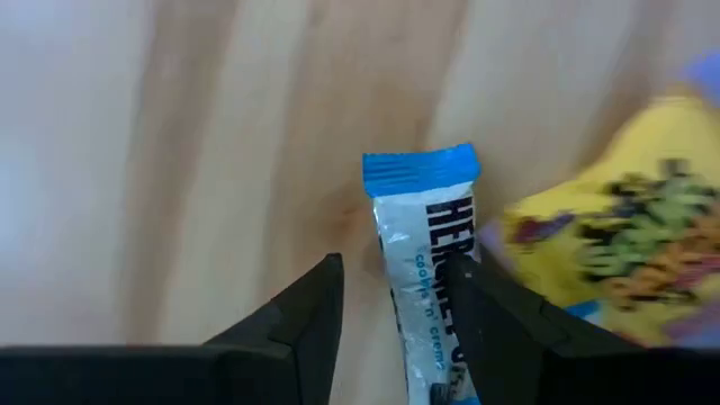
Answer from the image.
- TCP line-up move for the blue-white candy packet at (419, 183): 0.5 cm to the right / 2.7 cm up
